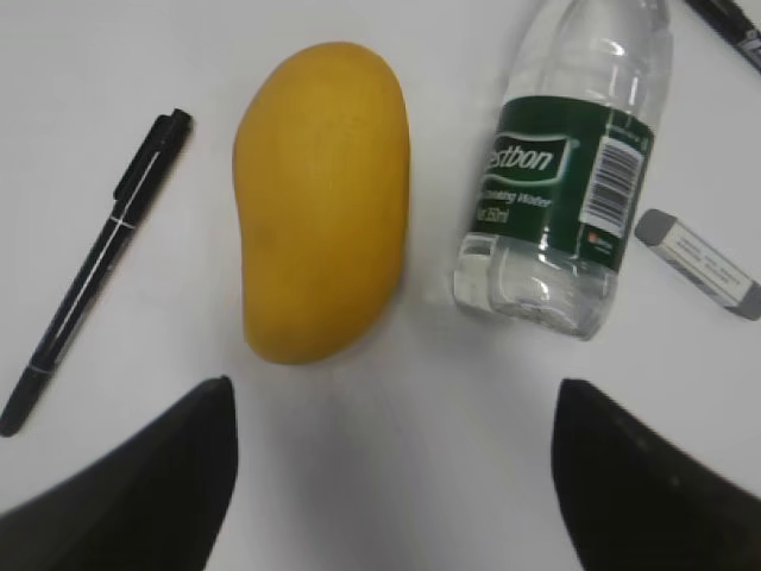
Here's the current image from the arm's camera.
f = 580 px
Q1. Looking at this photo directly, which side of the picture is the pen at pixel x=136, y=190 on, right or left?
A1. Left

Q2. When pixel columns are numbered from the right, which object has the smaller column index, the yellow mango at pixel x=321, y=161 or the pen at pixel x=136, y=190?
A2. The yellow mango

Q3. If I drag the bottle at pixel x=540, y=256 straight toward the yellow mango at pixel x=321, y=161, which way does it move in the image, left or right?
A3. Left

